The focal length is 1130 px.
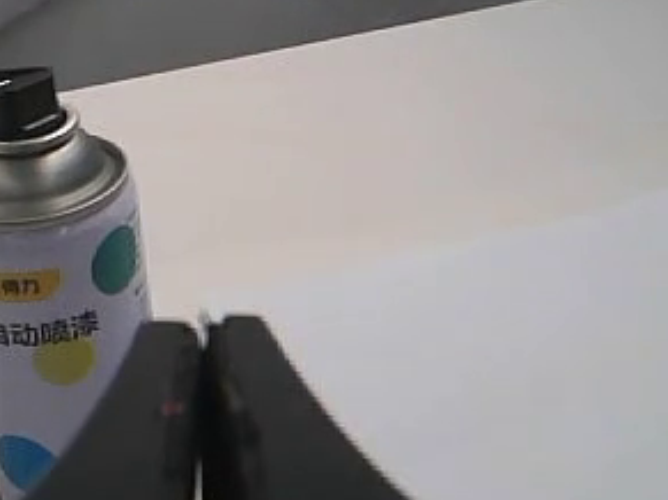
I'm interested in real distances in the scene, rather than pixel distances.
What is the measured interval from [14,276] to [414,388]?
7.14 inches

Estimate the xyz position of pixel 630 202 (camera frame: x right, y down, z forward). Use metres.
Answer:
(0.138, -0.023, 0.555)

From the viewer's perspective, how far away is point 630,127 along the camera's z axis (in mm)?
628

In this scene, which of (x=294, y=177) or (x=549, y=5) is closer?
(x=294, y=177)

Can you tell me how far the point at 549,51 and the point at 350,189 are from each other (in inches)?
8.41

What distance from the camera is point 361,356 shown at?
0.46 metres

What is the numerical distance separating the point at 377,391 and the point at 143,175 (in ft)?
0.72

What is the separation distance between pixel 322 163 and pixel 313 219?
0.06 m

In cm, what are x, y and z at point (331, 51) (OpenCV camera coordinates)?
(-0.1, -13.1, 74.1)

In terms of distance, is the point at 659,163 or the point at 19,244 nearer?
the point at 19,244

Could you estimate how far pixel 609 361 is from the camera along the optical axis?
45.2 cm

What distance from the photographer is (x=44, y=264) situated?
1.016ft

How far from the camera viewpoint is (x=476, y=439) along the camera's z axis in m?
0.42

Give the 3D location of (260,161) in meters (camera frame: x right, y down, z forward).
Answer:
(-0.039, -0.048, 0.610)

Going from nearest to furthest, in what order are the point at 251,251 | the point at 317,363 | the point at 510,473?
the point at 510,473 < the point at 317,363 < the point at 251,251

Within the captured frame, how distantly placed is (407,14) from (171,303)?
650 millimetres

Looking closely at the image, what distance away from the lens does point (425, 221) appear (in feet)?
1.81

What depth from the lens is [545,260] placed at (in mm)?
513

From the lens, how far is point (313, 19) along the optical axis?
1.04 m

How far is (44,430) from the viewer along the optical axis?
0.34m

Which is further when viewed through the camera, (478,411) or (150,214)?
(150,214)

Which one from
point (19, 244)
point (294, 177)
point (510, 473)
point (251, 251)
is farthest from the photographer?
point (294, 177)

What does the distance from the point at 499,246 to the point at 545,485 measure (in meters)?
0.15
